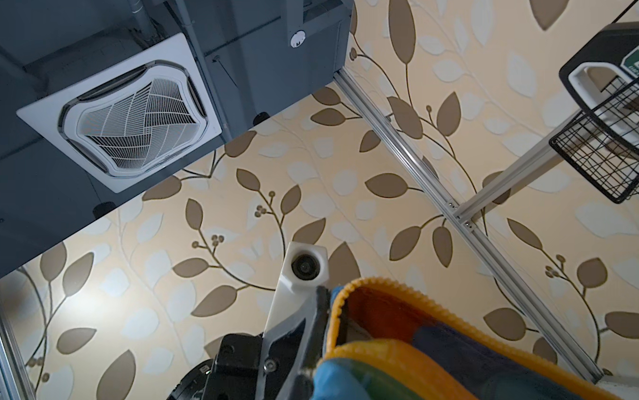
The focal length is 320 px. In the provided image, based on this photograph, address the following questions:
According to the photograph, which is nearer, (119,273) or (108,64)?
(119,273)

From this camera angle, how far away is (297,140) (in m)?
0.908

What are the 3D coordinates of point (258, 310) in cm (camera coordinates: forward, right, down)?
(74.0, -14.2, 24.5)

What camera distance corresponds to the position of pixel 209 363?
28.5 centimetres

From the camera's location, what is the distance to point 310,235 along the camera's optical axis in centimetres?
81.1

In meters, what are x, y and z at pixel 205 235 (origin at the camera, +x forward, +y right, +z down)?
(0.796, -0.287, 0.085)

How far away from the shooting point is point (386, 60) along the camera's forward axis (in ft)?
2.588

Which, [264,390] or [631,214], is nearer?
[264,390]

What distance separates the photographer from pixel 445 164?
791 millimetres

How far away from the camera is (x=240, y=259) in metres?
0.780

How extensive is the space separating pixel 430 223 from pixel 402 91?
324 millimetres

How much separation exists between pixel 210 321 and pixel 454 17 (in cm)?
76.6

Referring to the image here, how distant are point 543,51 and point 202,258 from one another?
76.3 cm

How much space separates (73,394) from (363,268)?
689 mm

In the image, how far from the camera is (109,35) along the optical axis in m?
1.883

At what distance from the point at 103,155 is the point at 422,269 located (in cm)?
223.9

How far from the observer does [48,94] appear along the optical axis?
1706 mm

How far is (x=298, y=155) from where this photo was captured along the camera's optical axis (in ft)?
2.925

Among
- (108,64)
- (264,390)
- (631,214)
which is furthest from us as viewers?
(108,64)

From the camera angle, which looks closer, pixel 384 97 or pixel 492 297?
pixel 492 297

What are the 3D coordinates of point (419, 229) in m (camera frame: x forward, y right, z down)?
(0.832, 0.261, 0.074)

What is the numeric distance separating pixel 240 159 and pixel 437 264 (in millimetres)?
579

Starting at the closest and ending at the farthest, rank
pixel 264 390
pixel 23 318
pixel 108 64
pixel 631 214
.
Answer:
pixel 264 390
pixel 631 214
pixel 23 318
pixel 108 64
